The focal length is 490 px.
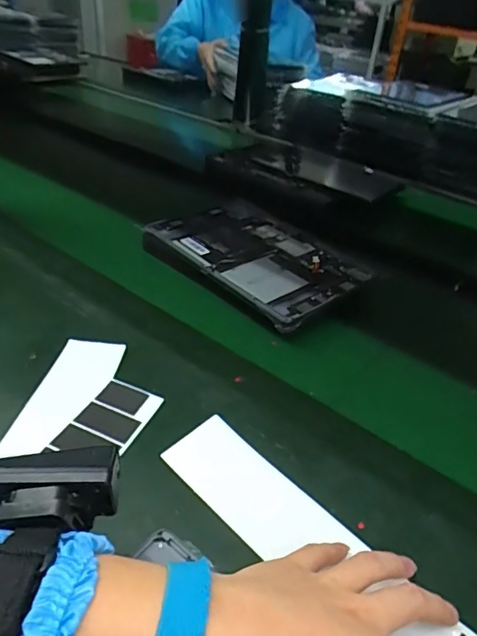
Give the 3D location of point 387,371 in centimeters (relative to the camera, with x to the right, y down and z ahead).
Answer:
(14.7, 5.3, 48.7)

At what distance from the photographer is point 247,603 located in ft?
0.70

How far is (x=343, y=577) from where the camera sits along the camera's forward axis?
0.26 metres

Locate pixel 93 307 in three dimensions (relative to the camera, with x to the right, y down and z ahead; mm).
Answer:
(-153, -11, 516)

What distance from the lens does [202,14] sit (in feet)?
5.32

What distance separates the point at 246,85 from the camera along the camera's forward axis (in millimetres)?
1114

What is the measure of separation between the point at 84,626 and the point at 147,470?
0.554ft

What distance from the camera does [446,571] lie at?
0.31 m

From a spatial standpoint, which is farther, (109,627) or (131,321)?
(131,321)

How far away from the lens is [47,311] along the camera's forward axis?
513mm

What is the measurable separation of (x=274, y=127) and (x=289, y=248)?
609 millimetres

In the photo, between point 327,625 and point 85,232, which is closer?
point 327,625

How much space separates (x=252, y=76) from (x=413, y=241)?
1.875 ft

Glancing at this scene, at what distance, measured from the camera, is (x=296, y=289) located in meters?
0.55

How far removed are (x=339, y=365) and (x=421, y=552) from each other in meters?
0.20

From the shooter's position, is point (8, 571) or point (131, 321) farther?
point (131, 321)

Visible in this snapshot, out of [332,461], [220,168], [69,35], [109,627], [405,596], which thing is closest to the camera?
[109,627]

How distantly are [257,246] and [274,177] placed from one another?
27.8 centimetres

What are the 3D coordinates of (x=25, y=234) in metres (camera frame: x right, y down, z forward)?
(-0.272, -0.106, 0.626)

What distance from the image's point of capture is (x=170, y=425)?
1.301 ft

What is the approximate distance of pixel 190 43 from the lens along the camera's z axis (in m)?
1.58

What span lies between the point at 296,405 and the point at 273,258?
227 mm

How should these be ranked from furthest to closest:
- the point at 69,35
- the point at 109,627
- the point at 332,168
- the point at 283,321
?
the point at 69,35
the point at 332,168
the point at 283,321
the point at 109,627
